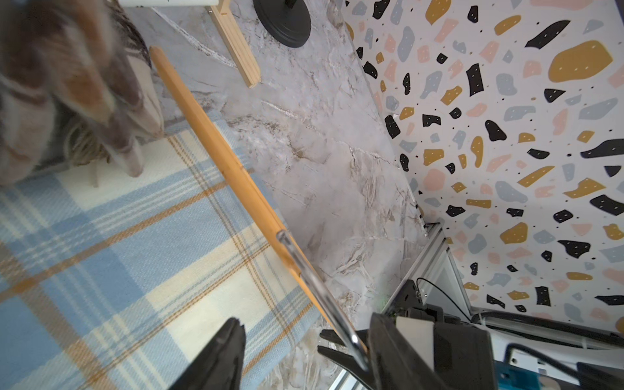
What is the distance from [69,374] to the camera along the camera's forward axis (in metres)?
0.18

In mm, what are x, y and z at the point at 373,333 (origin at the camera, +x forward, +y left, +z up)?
(89, -26, -49)

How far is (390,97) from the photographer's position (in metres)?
0.56

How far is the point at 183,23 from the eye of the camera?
288 mm

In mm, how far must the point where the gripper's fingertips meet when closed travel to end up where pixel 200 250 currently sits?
200

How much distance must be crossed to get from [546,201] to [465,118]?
0.740 ft

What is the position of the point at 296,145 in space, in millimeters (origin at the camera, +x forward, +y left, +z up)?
(368, 21, 90)

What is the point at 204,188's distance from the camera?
0.871 feet

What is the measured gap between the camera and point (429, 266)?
54.2 centimetres

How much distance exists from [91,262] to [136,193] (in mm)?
69

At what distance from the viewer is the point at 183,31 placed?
286 millimetres

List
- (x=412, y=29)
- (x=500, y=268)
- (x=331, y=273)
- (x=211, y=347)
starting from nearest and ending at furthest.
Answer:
(x=211, y=347) < (x=331, y=273) < (x=412, y=29) < (x=500, y=268)

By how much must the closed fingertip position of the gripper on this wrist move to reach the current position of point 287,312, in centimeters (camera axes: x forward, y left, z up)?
(20.7, 2.9, -9.1)

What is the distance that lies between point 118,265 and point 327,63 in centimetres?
45.2

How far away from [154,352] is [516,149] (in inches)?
25.97

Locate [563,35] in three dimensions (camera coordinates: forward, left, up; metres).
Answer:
(0.349, -0.405, 0.250)

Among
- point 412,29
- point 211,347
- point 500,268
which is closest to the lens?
point 211,347

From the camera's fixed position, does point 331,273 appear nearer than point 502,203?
Yes

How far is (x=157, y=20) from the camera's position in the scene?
10.64 inches

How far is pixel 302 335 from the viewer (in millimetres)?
311

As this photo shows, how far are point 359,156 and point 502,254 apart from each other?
1.443 ft

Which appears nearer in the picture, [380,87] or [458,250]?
[380,87]

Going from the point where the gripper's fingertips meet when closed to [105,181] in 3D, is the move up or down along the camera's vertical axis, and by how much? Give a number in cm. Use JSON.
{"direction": "up", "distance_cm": 7.0}

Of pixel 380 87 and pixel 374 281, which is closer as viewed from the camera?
pixel 374 281

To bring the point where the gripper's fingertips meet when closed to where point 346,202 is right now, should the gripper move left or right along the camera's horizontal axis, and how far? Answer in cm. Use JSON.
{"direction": "right", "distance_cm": 7.3}

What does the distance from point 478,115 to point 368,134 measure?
8.95 inches

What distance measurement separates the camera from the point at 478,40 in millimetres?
412
